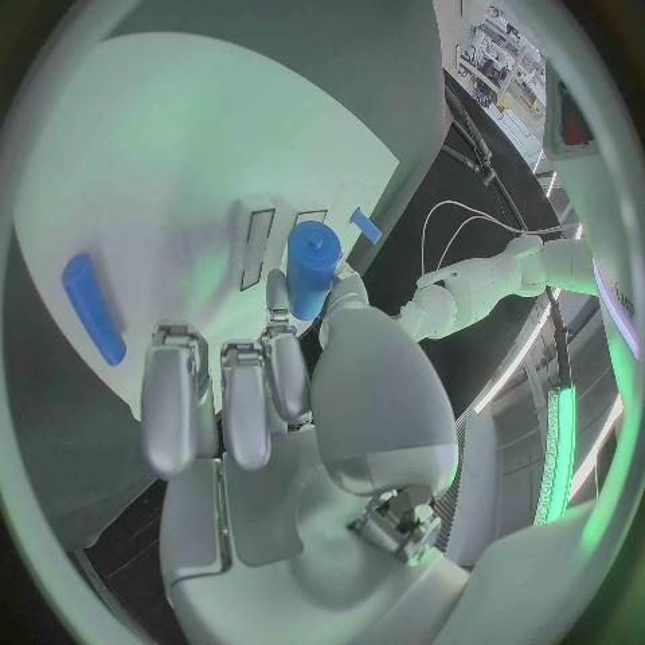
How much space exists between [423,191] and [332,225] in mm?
582

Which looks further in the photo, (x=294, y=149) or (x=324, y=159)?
(x=324, y=159)

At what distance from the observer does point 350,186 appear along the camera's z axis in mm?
179

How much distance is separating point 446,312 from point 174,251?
0.382 meters

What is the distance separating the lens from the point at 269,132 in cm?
7.6

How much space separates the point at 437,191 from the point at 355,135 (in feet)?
2.019

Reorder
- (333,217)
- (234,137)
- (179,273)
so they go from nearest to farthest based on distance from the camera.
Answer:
(234,137) < (179,273) < (333,217)

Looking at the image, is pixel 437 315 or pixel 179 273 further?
pixel 437 315

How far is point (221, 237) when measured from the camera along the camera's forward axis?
0.099 meters

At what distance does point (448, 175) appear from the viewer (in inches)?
18.57

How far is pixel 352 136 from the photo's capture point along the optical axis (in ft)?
0.414

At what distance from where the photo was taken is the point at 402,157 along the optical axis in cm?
24.2

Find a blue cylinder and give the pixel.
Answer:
(312, 266)

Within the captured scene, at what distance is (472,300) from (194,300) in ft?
1.385

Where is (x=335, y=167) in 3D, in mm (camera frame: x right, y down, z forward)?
(17, -110, 139)

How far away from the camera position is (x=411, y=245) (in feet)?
2.092

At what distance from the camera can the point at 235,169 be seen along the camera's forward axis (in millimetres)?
78

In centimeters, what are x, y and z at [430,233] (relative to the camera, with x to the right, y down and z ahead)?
(44.0, -27.4, 58.6)
